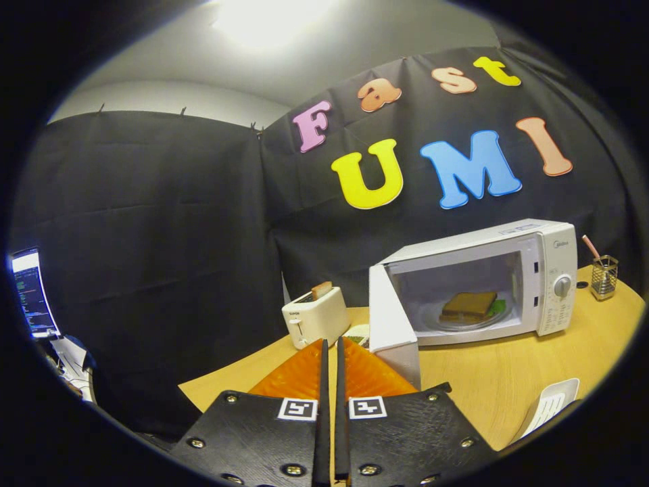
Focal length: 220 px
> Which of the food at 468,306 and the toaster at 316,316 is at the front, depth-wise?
food
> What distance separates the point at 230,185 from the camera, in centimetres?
102.0
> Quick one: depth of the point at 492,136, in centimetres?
54.7
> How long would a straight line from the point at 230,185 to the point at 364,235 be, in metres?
0.717
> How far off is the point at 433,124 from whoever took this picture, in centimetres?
68.6
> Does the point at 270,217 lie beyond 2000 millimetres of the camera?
no
